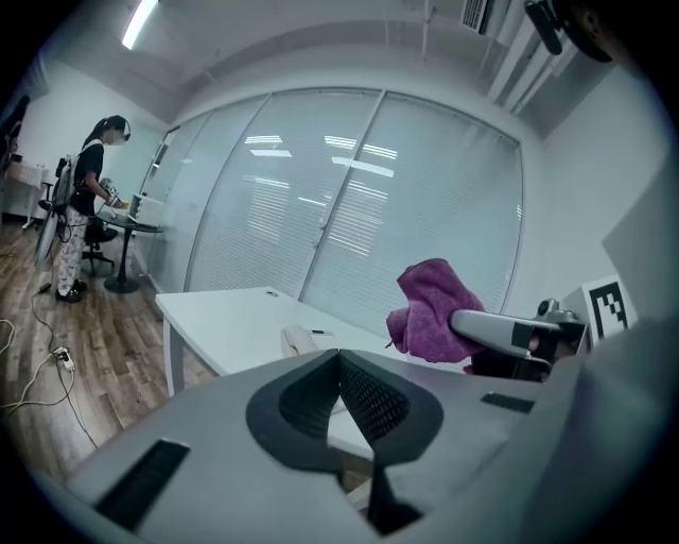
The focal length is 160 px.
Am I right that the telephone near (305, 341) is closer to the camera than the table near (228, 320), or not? Yes
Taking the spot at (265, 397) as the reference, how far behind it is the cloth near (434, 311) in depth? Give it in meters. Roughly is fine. 0.09 m
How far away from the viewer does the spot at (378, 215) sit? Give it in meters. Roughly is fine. 0.82 m
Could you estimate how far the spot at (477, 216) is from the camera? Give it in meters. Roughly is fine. 0.70 m
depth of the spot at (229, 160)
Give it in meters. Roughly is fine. 1.08 m
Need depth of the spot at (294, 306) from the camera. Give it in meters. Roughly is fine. 0.76 m
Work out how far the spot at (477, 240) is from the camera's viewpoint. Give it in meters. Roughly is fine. 0.70 m
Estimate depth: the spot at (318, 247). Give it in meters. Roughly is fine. 0.87 m
